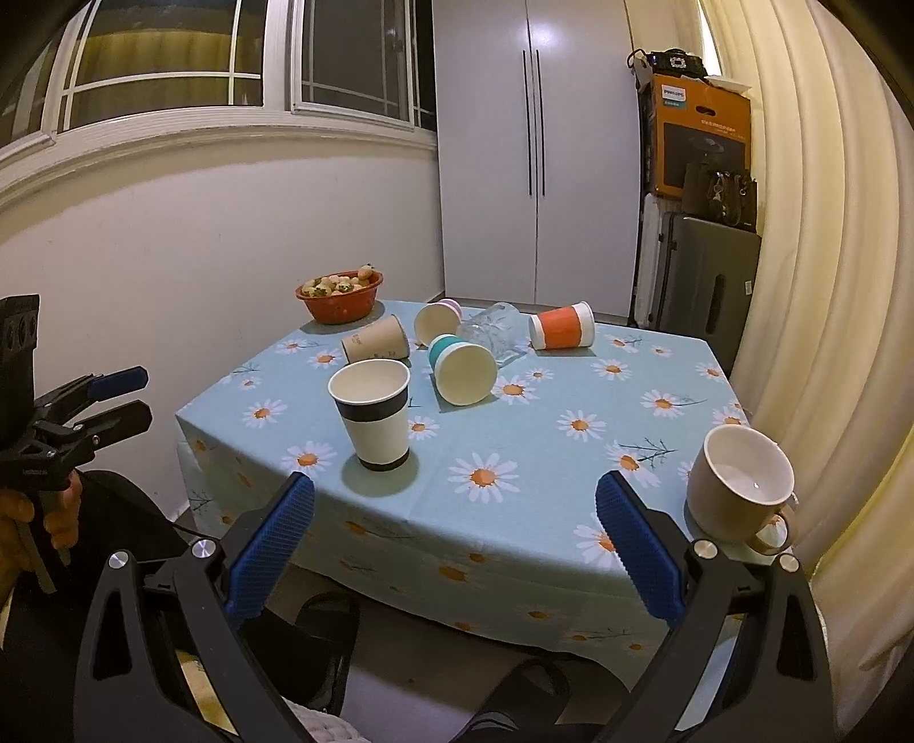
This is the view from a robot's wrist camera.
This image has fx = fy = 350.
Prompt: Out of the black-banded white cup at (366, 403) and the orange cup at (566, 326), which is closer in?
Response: The black-banded white cup is nearer the lens.

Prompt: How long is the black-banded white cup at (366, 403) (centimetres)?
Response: I'd guess 10.6 centimetres.

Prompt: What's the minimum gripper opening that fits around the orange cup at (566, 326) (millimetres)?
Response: About 61 millimetres, judging by the image.

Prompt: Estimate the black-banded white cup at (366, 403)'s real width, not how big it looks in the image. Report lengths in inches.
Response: It measures about 2.3 inches.

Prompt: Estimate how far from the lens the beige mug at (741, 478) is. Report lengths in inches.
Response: Approximately 9.8 inches.

